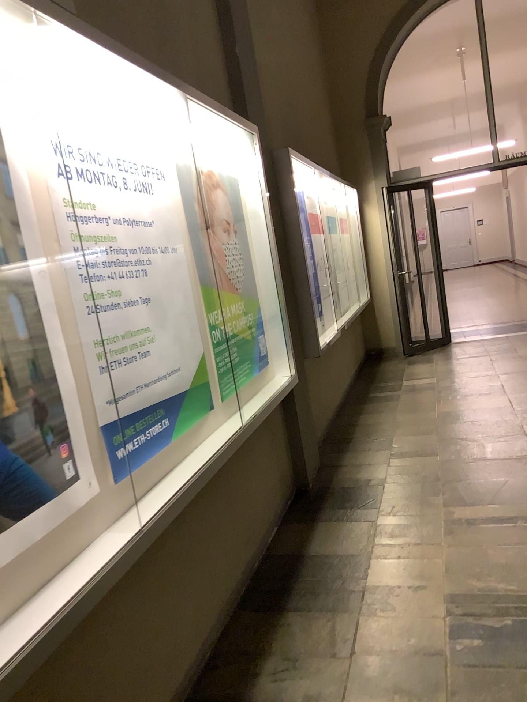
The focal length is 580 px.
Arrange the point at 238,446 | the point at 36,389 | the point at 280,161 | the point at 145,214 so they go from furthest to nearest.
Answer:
1. the point at 280,161
2. the point at 238,446
3. the point at 145,214
4. the point at 36,389

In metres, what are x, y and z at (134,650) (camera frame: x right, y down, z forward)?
(-0.39, 0.94, 1.78)

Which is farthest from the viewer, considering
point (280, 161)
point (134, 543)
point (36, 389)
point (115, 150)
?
point (280, 161)

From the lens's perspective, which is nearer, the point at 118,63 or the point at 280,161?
the point at 118,63

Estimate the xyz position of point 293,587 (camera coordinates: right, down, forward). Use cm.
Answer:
(14, 109, 261)

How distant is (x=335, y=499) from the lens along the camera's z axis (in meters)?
3.50

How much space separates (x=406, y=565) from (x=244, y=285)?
1.62 meters

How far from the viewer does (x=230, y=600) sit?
2518 millimetres

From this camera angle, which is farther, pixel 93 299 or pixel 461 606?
pixel 461 606

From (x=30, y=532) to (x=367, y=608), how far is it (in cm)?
155

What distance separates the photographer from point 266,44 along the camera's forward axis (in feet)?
14.8

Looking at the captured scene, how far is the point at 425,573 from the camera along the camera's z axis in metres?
2.55

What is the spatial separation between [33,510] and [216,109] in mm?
2091

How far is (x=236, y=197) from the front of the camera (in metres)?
3.18

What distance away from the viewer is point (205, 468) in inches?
83.1

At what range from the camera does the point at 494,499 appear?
3137 millimetres

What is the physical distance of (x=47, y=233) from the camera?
61.5 inches

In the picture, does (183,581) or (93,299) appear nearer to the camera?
(93,299)

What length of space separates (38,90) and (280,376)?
2136 mm

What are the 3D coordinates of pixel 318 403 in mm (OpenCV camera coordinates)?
(407, 434, 4223)

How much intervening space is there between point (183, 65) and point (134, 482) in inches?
78.2

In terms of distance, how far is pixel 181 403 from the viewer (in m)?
2.23

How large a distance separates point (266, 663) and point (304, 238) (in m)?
2.85
